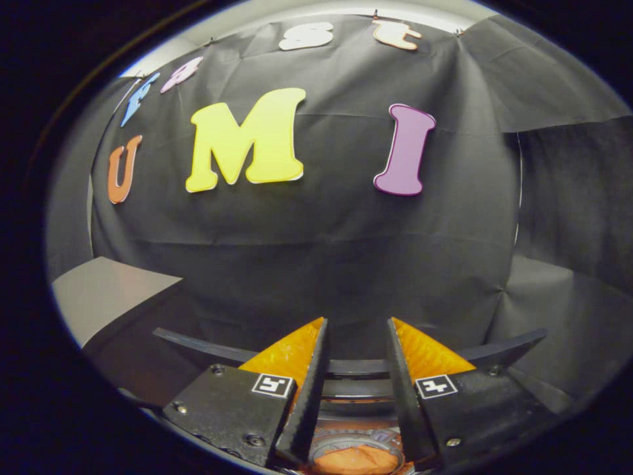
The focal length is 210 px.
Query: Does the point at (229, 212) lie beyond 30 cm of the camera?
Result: yes
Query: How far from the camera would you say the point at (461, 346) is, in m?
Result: 0.431 m
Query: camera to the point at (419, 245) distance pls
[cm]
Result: 41.7 cm
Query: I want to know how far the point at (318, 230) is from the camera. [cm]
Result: 44.0 cm
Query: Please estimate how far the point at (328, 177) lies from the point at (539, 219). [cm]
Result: 53.5 cm
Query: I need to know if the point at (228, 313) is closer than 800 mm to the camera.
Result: yes
